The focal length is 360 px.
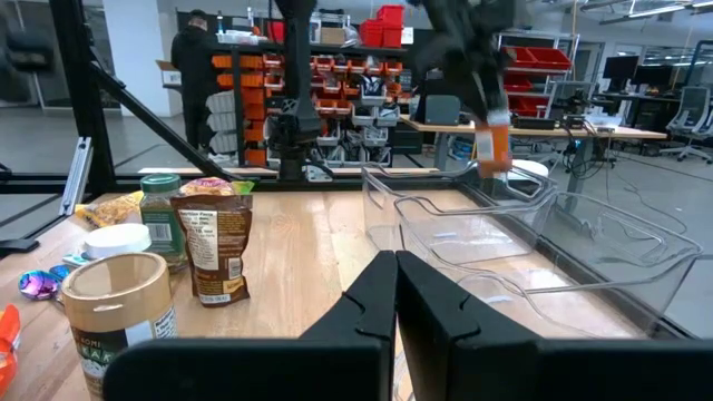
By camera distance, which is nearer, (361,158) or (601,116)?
(361,158)

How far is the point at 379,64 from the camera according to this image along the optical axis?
221.6 cm

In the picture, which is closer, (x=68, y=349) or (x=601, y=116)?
(x=68, y=349)

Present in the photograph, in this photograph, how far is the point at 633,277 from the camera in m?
0.413

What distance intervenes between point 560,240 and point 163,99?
4783 mm

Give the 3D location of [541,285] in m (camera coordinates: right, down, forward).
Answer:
(0.230, 0.104, 0.446)

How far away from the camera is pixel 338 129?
2.297 meters

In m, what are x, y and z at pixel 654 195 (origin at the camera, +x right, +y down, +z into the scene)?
(2.770, -0.064, 3.322)

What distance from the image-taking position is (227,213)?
0.349 m

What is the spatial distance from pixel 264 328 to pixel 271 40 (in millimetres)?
2449

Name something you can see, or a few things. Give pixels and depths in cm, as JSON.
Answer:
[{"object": "jar", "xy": [491, 142], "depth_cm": 47.5}]

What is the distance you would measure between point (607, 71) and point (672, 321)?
5.004m

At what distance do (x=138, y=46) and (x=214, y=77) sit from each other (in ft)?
7.676

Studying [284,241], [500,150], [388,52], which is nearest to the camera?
[500,150]

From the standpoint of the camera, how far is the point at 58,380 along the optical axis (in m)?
0.284

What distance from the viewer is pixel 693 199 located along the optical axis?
3239 mm

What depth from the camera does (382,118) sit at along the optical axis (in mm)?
2290

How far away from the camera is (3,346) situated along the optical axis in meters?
0.274
